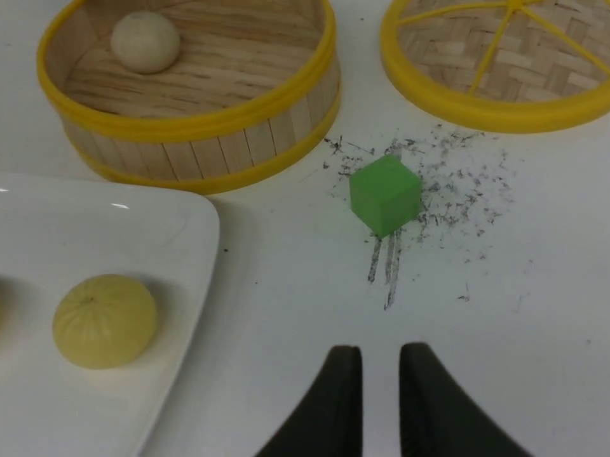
Looking at the spot at (243, 287) and the spot at (496, 47), the camera sits closer to the spot at (243, 287).
The depth at the spot at (541, 352) is 314 millimeters.
The depth at the spot at (205, 405) is 319 millimeters.
In the real scene, the spot at (496, 47) and the spot at (205, 405) are separated by 341 millimeters, point to point.
Of the spot at (48, 114) and the spot at (65, 344), the camera is closer to the spot at (65, 344).
From the lens, the spot at (144, 332) is about 322 millimeters away.
The distance of the spot at (243, 287) from the spot at (144, 332) is about 68 millimeters.
